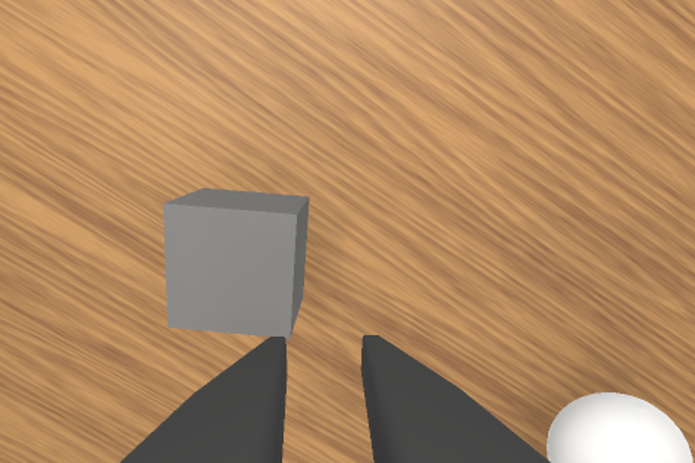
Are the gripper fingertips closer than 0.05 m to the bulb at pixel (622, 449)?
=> nope
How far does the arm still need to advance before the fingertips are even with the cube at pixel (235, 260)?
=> Roughly 2.1 cm ahead of the tips.
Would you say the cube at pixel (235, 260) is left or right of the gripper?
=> The answer is left.
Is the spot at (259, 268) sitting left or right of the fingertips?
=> The spot at (259, 268)? left.
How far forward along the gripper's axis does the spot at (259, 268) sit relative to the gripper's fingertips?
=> Roughly 2.0 cm ahead of the tips.
